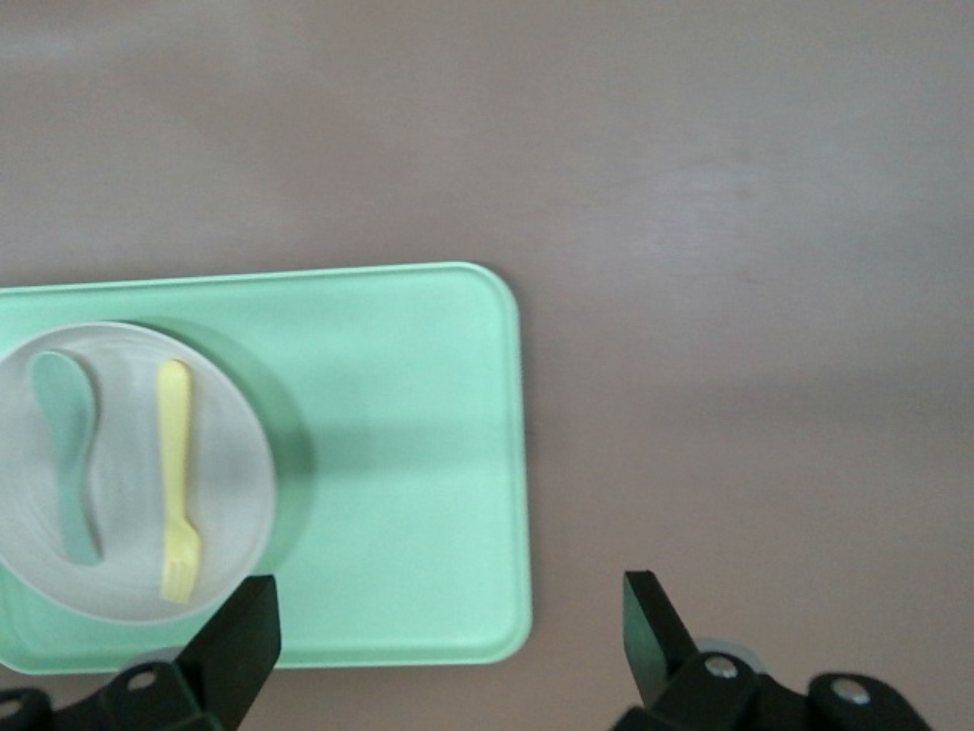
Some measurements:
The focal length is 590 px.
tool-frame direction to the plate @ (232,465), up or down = down
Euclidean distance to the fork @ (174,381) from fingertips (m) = 0.279
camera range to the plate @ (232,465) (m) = 0.380
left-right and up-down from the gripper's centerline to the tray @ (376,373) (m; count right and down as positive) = -0.059, -0.032
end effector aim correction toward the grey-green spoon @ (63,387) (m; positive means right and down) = -0.261, -0.023
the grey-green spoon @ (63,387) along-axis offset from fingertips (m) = 0.216
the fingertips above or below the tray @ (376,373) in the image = below
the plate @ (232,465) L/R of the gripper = left
